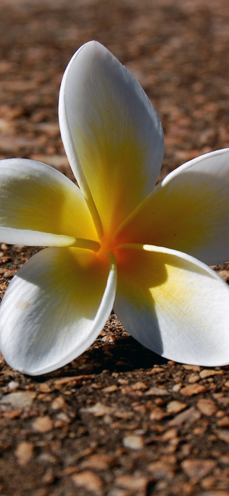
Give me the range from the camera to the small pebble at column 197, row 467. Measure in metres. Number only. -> 0.133
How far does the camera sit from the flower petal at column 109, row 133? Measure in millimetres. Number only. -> 164
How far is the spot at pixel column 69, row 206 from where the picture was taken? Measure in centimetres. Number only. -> 16.2
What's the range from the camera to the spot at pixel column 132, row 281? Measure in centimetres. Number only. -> 16.0
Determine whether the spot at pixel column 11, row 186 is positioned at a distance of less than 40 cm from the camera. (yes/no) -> yes
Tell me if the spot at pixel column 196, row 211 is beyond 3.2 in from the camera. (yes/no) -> yes
